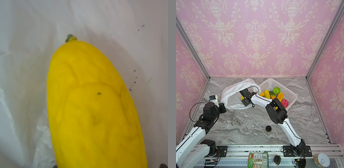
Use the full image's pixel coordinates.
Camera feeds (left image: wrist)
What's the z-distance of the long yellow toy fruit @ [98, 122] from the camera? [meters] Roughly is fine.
Approximately 0.07m
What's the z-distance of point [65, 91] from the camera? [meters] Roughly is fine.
Approximately 0.07m
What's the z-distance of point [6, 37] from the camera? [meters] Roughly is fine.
Approximately 0.11m
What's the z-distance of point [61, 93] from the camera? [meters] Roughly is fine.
Approximately 0.08m
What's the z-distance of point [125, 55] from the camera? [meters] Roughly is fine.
Approximately 0.11m
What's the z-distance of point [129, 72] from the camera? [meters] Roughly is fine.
Approximately 0.11m
